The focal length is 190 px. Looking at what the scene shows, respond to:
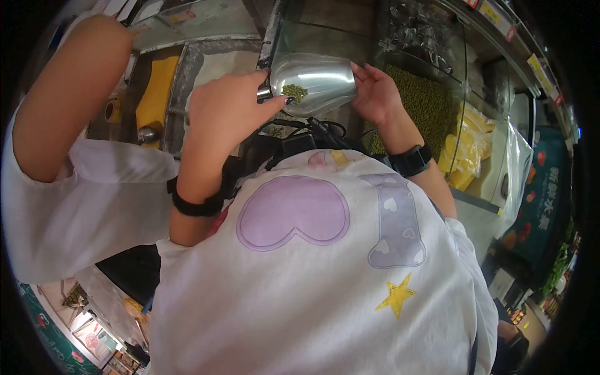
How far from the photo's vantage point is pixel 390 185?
147 millimetres

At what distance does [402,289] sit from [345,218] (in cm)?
7.1

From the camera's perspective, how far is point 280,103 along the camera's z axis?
0.21 meters

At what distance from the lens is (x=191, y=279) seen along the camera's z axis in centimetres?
12.3

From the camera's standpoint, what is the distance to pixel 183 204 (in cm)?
21.3

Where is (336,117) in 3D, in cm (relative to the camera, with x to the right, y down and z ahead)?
(14.7, -24.1, 60.5)

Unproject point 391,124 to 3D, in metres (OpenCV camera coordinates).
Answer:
(0.140, -0.091, 0.237)

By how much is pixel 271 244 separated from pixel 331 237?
4.2cm

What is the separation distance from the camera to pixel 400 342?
0.285 feet

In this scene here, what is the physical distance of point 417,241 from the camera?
0.12 metres

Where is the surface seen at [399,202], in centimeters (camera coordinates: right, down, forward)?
(8.6, 1.1, 13.6)

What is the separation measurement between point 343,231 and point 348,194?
0.03m

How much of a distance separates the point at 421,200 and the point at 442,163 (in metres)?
0.52

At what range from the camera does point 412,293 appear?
0.11 meters

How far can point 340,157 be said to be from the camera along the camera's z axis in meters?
0.23

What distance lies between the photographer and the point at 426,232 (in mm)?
120
